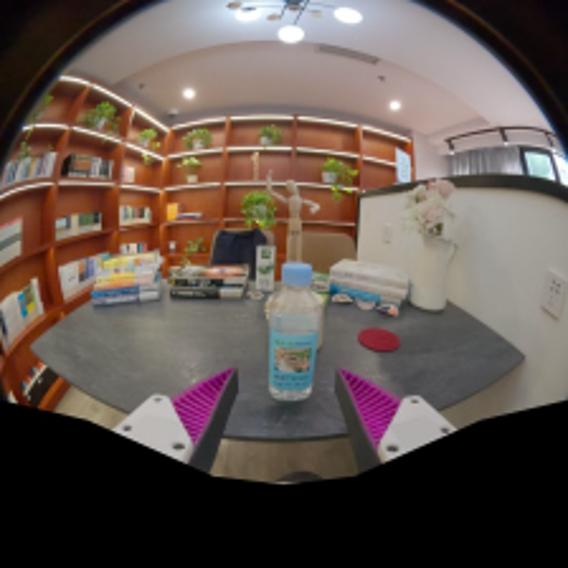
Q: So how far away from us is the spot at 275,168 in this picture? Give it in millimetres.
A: 2420 millimetres
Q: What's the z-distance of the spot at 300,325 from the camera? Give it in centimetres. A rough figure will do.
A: 20 centimetres
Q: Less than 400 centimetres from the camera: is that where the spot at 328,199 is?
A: yes
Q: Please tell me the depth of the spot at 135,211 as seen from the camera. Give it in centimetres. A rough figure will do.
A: 200 centimetres
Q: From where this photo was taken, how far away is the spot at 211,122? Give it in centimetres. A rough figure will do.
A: 214 centimetres
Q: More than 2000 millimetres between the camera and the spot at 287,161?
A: yes
